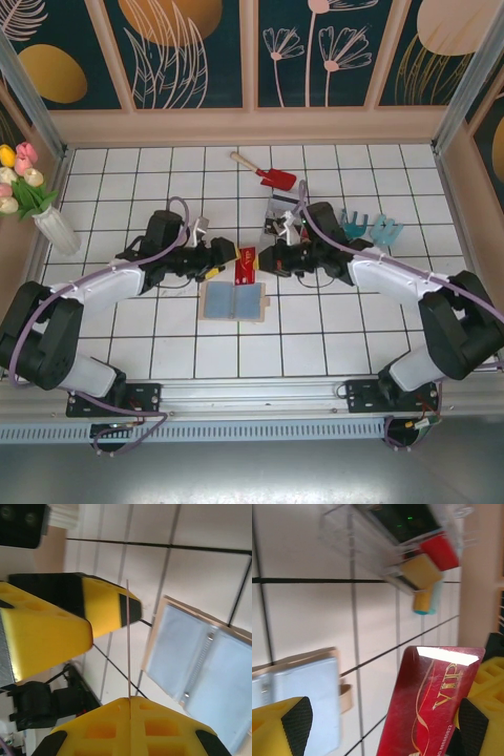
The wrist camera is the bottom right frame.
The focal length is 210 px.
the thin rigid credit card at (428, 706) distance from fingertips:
2.8 cm
